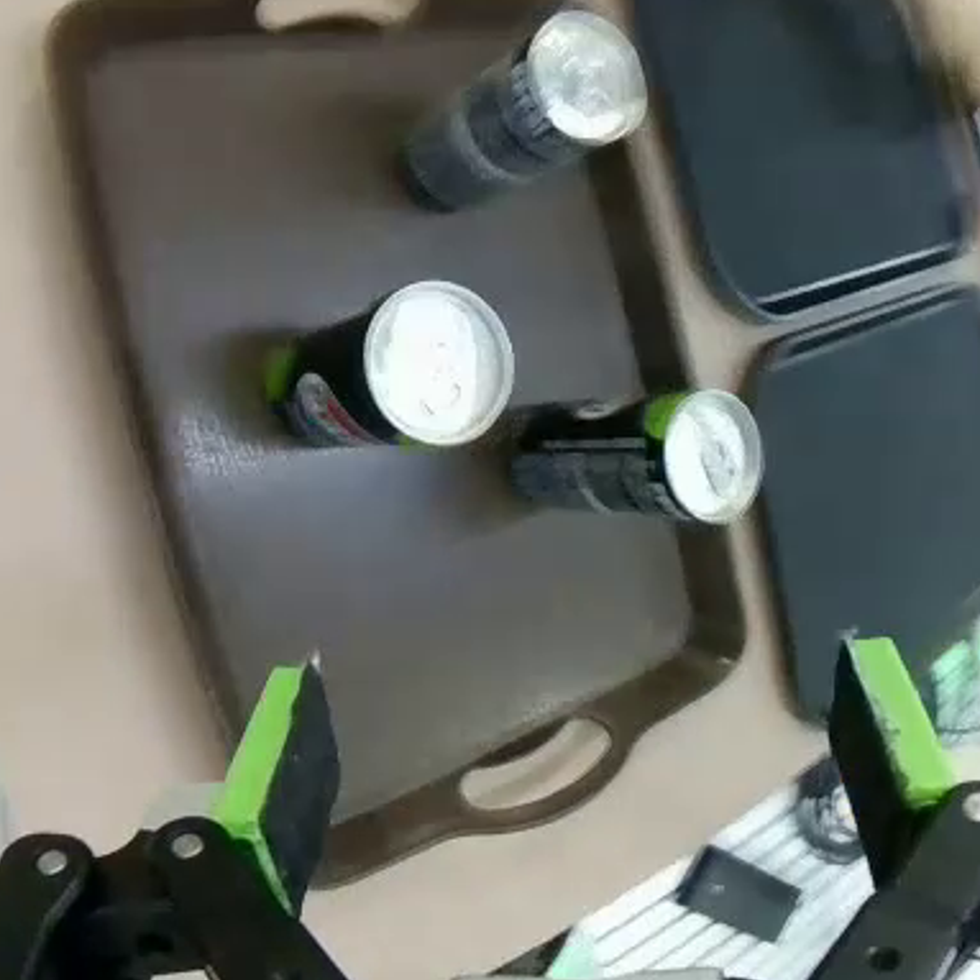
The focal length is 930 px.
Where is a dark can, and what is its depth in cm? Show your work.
Location: (566, 98)
Endpoints: (484, 72), (561, 165)
Size in pixels = √((561 - 484)² + (165 - 72)²) = 121 px
Actual size ≈ 4.7 cm
Distance = focal length × actual size / size in pixels = 930 × 4.7 / 121 = 36.1 cm
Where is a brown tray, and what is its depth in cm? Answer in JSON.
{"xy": [474, 623], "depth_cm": 42.8}
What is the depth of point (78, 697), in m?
0.331
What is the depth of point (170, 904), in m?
0.086
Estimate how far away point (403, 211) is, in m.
0.424
